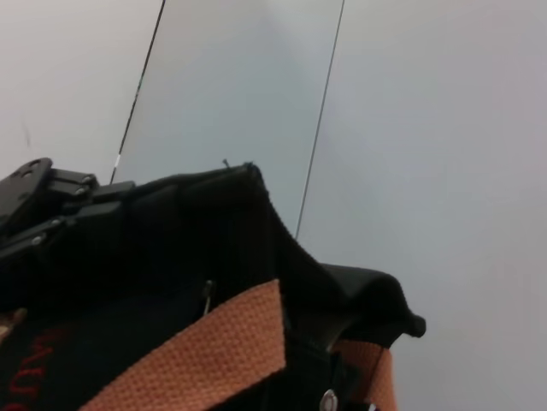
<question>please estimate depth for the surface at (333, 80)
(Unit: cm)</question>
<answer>Estimated at 60.4 centimetres.</answer>
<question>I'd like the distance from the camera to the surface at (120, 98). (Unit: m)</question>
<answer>I'd estimate 0.762 metres.</answer>
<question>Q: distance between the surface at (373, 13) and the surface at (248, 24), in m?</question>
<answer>It's about 0.177 metres.</answer>
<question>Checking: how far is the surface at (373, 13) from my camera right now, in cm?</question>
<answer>It's 60.4 centimetres away.</answer>
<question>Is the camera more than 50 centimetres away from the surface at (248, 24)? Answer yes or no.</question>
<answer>Yes</answer>
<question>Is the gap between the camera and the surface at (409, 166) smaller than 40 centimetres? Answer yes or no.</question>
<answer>No</answer>
